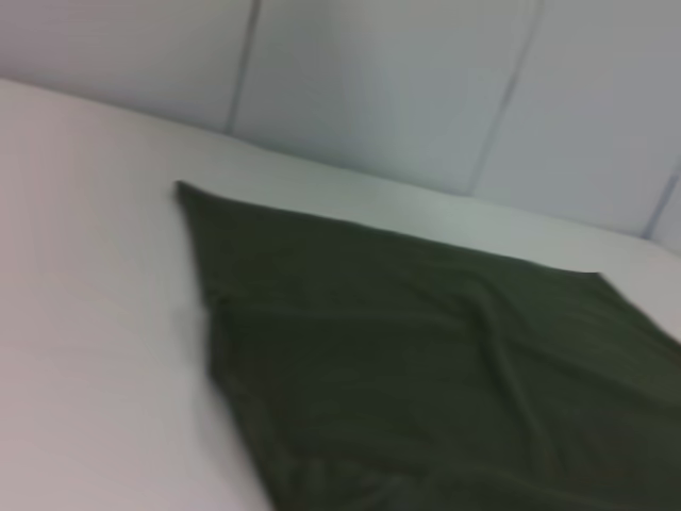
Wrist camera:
Looking at this photo, is the surface at (392, 300) or the surface at (561, 216) farther from where the picture was taken? Answer: the surface at (561, 216)
How far off is the surface at (562, 450) from whoever took this picture? Answer: 411 millimeters
Which sits further from the lens, the surface at (557, 300) or the surface at (391, 410)? Answer: the surface at (557, 300)
